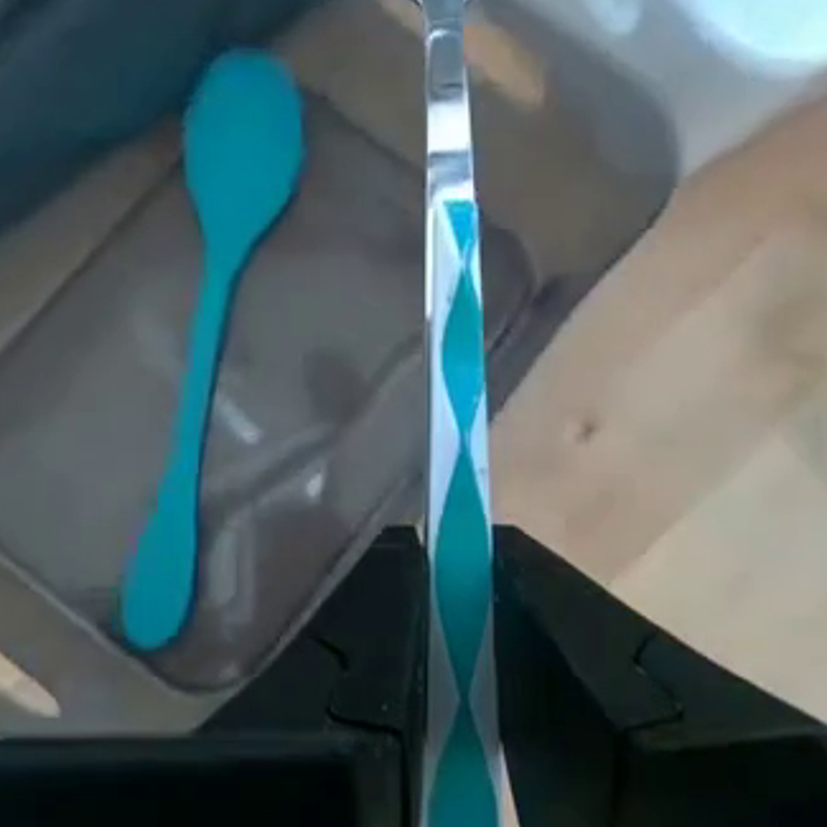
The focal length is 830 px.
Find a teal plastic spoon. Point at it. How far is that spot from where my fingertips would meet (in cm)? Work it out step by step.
Where the fingertips would meet: pixel (444, 554), depth ≈ 11.0 cm
Teal plastic spoon: pixel (204, 362), depth ≈ 24.6 cm
Forward = object depth − fingertip depth = 24.6 − 11.0 = 13.6 cm
Right of the fingertips ≈ -5.9 cm
Down from the fingertips ≈ -3.3 cm
Total distance = √(forward² + right² + down²) = √(13.6² + (-5.9)² + (-3.3)²) = 15.2 cm
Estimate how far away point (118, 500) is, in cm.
23.9
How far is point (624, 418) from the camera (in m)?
0.260
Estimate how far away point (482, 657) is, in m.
0.086
